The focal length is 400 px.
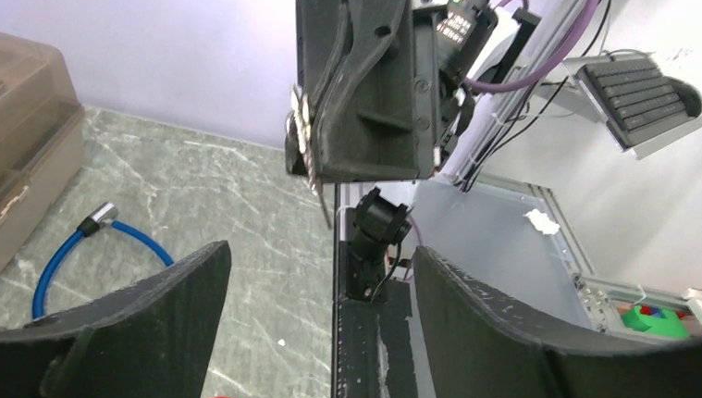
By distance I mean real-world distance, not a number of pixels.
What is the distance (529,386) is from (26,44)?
0.683 m

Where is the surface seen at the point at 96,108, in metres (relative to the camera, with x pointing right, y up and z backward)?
(-0.504, 0.179, -0.770)

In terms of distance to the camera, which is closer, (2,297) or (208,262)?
(208,262)

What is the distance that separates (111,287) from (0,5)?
0.560m

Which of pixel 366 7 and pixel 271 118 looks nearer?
pixel 366 7

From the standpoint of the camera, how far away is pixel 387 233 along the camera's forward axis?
604 millimetres

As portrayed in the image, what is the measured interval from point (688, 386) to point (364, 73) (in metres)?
0.136

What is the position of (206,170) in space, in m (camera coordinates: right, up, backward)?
(-0.272, 0.053, -0.745)

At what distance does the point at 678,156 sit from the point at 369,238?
947mm

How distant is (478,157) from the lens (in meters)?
0.897

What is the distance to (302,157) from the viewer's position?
0.432ft

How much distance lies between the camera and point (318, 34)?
0.600 ft

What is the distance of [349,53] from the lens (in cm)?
17.2

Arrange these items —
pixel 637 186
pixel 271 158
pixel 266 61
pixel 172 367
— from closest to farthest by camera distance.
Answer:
pixel 172 367 → pixel 266 61 → pixel 271 158 → pixel 637 186

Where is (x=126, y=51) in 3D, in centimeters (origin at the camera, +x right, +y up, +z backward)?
(-42.5, 27.9, -73.9)

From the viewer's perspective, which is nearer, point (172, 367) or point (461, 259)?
point (172, 367)

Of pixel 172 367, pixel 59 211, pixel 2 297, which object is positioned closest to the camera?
pixel 172 367

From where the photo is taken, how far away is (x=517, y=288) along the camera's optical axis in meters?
0.775

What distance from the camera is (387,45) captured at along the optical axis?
16.8 centimetres

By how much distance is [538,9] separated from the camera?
28.40 inches

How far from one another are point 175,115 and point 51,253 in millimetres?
393

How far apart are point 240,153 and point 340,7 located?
2.161ft

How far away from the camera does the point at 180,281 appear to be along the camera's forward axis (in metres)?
0.101
